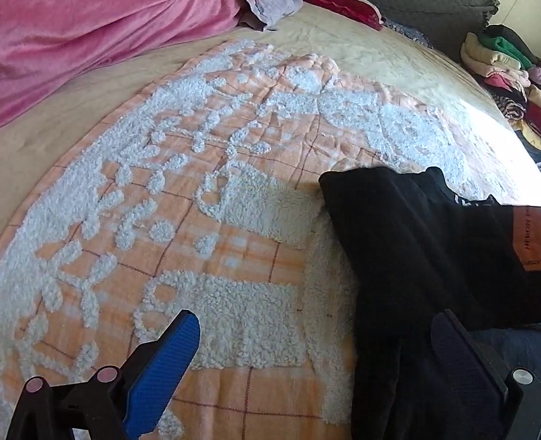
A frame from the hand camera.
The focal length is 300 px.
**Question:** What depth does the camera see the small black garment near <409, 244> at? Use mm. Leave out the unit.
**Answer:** 233

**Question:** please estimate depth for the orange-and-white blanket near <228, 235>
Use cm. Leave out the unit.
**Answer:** 23.2

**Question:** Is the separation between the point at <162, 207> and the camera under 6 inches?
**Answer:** No.

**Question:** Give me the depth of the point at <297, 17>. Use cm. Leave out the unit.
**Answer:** 85.9

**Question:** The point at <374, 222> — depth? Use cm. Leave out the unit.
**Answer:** 24.2

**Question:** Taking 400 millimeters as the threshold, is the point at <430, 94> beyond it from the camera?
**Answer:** Yes.

